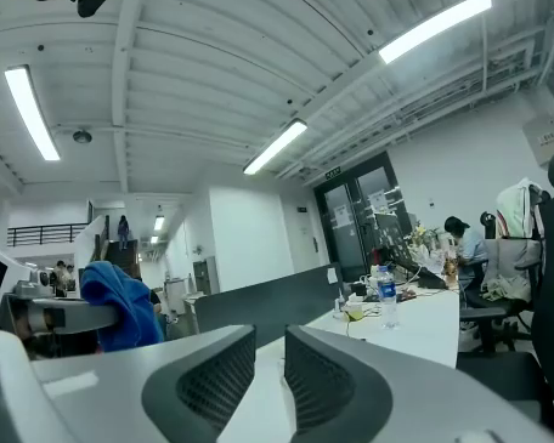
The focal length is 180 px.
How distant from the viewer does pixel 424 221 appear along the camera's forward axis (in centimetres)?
265.2

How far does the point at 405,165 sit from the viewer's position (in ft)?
9.427

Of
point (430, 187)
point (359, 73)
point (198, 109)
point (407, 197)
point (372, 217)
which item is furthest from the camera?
point (372, 217)

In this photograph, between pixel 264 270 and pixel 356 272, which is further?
pixel 356 272

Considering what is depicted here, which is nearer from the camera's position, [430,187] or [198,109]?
[198,109]

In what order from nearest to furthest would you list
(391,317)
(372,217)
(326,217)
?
1. (391,317)
2. (372,217)
3. (326,217)

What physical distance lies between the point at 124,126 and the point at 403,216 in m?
4.191

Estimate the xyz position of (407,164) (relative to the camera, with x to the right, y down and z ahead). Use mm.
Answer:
(2297, -1036, 2841)

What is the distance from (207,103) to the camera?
1.843 meters

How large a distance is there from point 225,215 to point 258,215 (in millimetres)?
598

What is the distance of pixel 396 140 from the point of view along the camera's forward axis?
291.2 cm

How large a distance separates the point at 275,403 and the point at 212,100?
2441 mm

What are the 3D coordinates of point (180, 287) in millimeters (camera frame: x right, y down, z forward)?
(-2027, 1357, 3429)

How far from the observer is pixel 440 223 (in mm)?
2449

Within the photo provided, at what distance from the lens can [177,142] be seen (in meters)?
2.284

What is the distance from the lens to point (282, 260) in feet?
10.403

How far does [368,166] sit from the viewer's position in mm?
3434

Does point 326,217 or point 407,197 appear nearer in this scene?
point 407,197

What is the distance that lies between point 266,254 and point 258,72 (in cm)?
249.3

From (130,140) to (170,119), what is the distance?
0.646 meters

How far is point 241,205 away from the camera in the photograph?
2.991 metres

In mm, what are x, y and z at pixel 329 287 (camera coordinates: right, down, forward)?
(280, 341, 911)

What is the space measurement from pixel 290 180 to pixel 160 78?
120.31 inches
